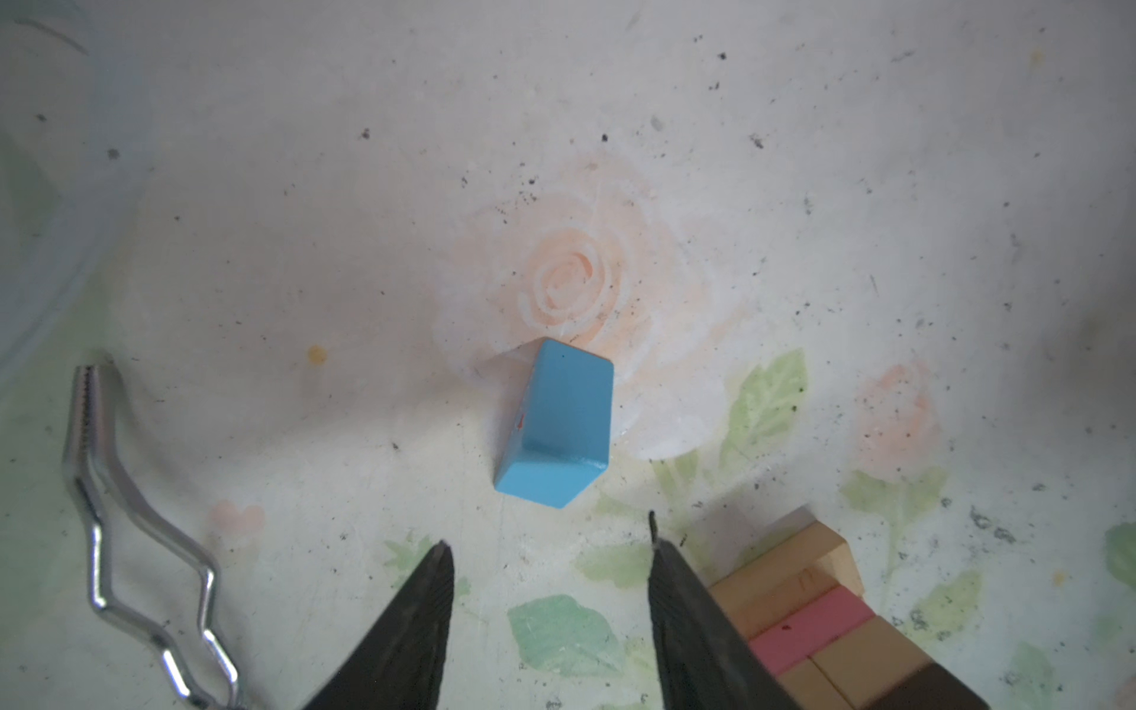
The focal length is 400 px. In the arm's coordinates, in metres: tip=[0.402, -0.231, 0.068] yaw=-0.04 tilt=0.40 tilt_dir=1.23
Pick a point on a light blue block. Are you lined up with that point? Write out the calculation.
Light blue block: at (554, 460)
Going straight down, the gripper lands at: (535, 490)
Error right in the picture: about 0.004 m
Error up in the picture: about 0.015 m
Picture right, in the arm's axes = (cos(yaw), sin(yaw)) = (cos(-0.04), sin(-0.04)) = (0.999, -0.040)
Picture up, in the arm's axes = (-sin(yaw), cos(yaw)) = (0.040, 0.999)
Move = error right * picture right + error up * picture up = 0.004 * (0.999, -0.040) + 0.015 * (0.040, 0.999) = (0.005, 0.015) m
Target = tip + move = (0.402, -0.231) + (0.005, 0.015) = (0.407, -0.216) m
Length of the move = sqrt(0.005^2 + 0.015^2) = 0.016 m
Lined up (within 0.02 m)? 0.016 < 0.02, so yes
